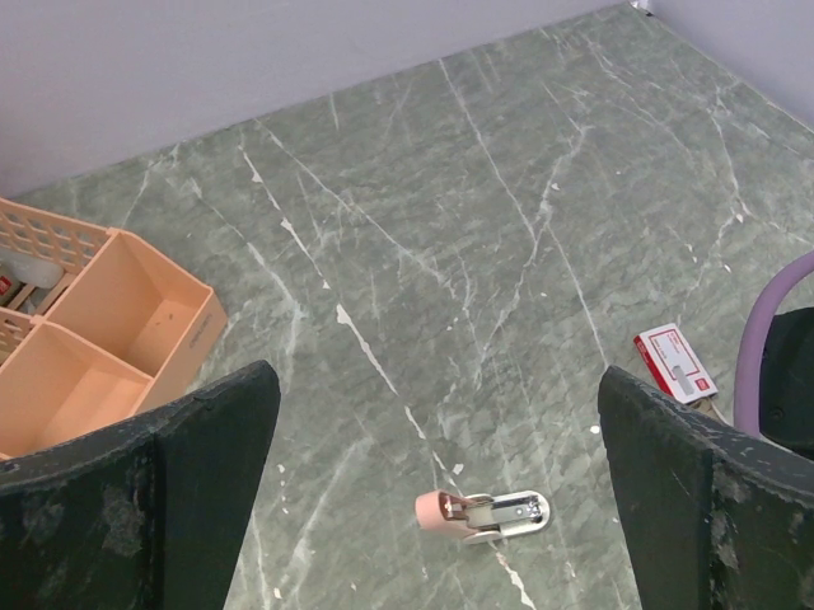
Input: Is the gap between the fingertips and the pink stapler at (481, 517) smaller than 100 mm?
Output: No.
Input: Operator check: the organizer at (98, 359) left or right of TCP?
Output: Hmm, left.
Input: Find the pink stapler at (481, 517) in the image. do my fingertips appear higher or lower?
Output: In the image, the fingertips appear higher than the pink stapler at (481, 517).
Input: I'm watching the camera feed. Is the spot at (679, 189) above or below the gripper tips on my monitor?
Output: The spot at (679, 189) appears above the gripper tips in the image.
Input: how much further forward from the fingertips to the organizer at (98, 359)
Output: Around 129 mm to go.
